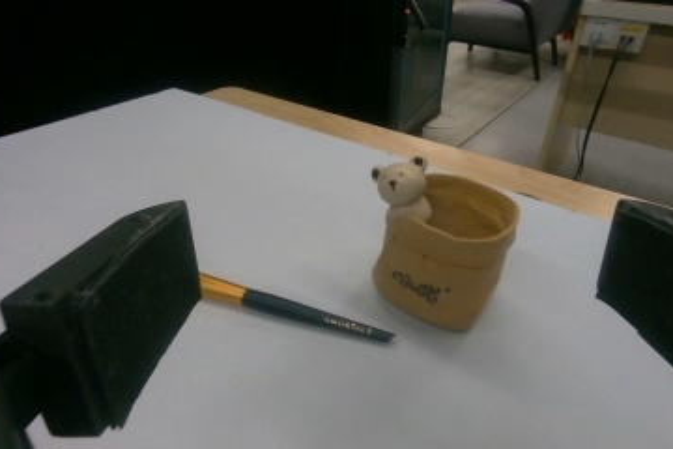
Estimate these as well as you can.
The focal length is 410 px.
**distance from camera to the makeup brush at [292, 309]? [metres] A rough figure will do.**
Approximately 0.26 metres.

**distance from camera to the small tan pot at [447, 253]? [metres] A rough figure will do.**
Approximately 0.23 metres.

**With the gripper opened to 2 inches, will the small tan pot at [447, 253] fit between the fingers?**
Nope.

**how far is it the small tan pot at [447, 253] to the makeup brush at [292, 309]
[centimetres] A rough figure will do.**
Approximately 11 centimetres.

